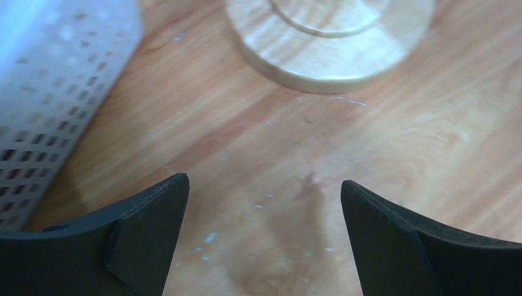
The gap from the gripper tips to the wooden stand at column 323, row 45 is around 10.1 cm.
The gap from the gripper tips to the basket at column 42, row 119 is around 12.0 cm.
